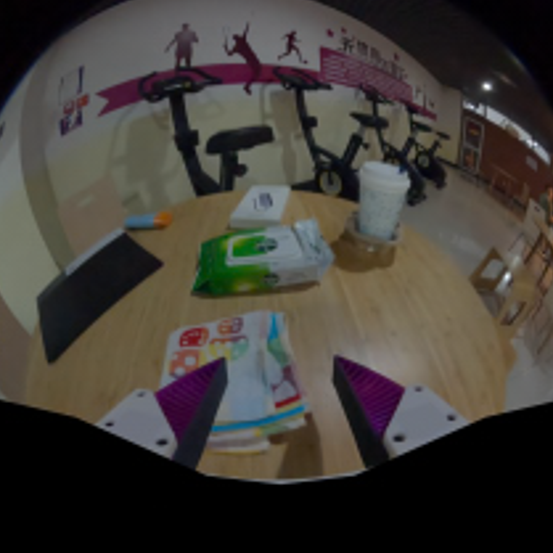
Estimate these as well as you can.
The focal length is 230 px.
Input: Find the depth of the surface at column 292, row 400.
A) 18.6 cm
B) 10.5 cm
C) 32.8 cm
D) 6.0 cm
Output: A)
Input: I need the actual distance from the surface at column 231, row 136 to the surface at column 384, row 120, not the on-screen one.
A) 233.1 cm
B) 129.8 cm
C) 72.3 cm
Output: B)
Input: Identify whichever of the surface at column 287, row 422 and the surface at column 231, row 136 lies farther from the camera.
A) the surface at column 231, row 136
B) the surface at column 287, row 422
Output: A)
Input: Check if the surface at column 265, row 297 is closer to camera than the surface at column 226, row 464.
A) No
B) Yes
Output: A)
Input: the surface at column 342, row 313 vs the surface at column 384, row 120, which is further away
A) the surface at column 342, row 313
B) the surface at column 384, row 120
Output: B)
